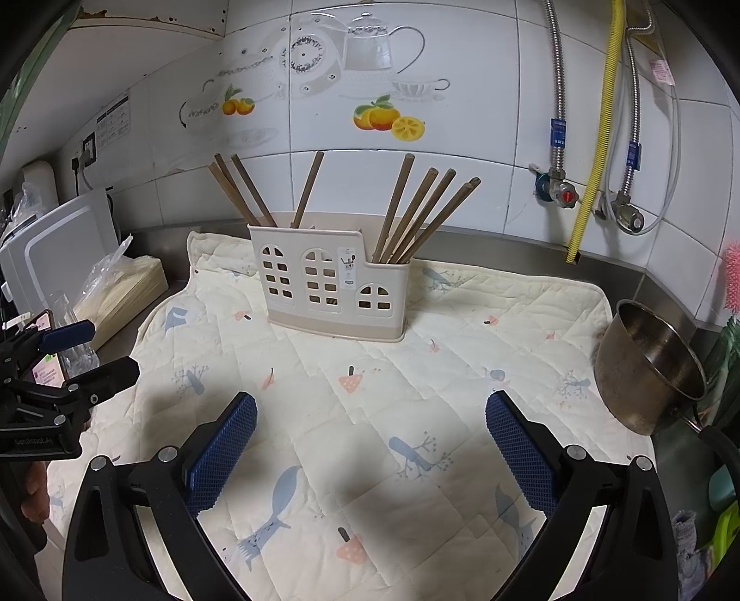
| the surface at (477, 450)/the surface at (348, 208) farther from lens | surface at (348, 208) |
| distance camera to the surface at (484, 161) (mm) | 334 |
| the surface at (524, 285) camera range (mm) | 386 |
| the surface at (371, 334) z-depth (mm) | 354 |
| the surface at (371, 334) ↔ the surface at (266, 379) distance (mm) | 139 |
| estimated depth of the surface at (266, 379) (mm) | 301 |
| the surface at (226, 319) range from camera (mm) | 384 |
